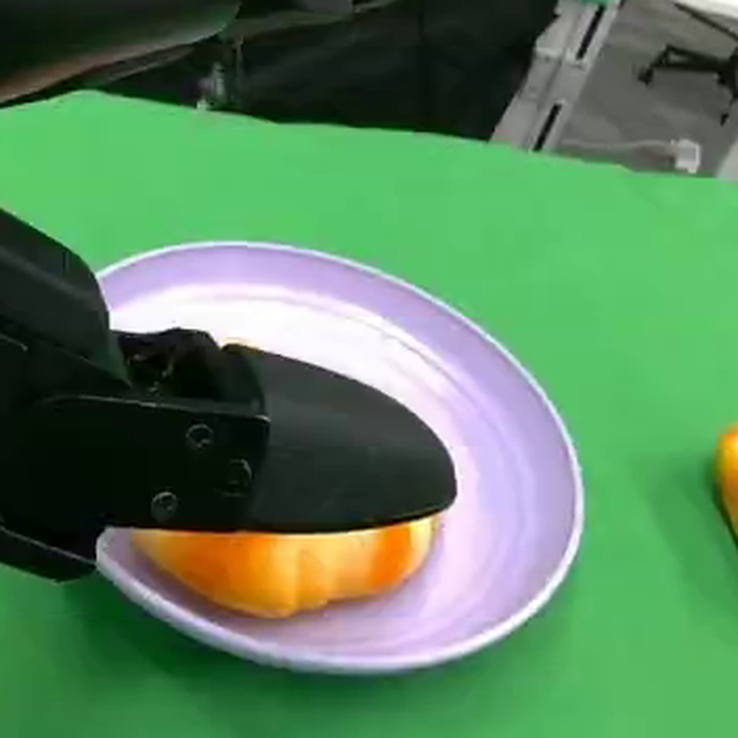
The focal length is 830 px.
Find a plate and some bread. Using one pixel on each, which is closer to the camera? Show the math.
Plate: at (334, 313), depth ≈ 36.0 cm
Bread: at (250, 571), depth ≈ 22.9 cm
Comparison: 22.9 < 36.0
Answer: bread
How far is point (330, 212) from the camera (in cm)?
44.9
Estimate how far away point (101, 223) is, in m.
0.40
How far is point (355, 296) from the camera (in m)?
0.36
